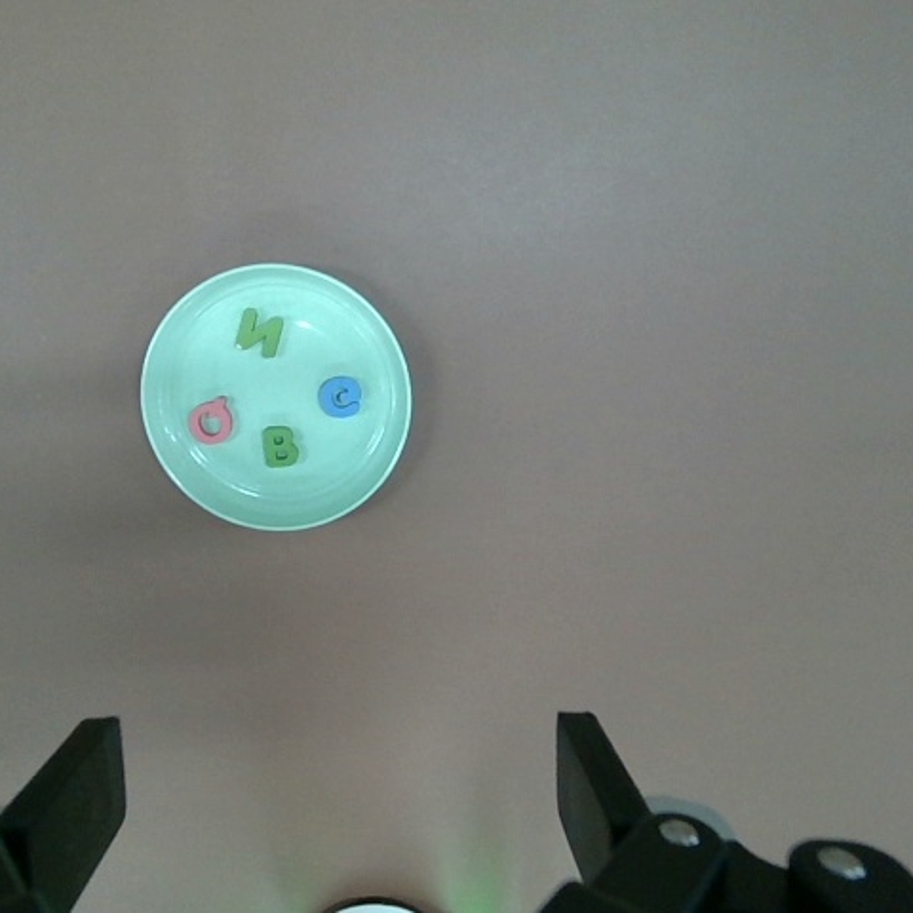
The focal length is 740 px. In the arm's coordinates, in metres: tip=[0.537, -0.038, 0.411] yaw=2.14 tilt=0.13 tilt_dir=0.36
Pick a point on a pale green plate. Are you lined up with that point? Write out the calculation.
Pale green plate: pixel (272, 347)
Where the gripper would land: (383, 407)
Offset right in the image ≈ -0.082 m
Offset up in the image ≈ 0.046 m
Image right, in the arm's axes = (cos(yaw), sin(yaw)) = (cos(2.14), sin(2.14)) = (-0.539, 0.842)
Image up, in the arm's axes = (-sin(yaw), cos(yaw)) = (-0.842, -0.539)
Move = offset right × image right + offset up × image up = -0.082 × (-0.539, 0.842) + 0.046 × (-0.842, -0.539) = (0.005, -0.094) m
New position = tip + move = (0.537, -0.038) + (0.005, -0.094) = (0.542, -0.132) m
Distance to move = √(0.005² + (-0.094)²) = 0.094 m
Lined up (within 0.02 m)? 0.094 ≥ 0.02, so no
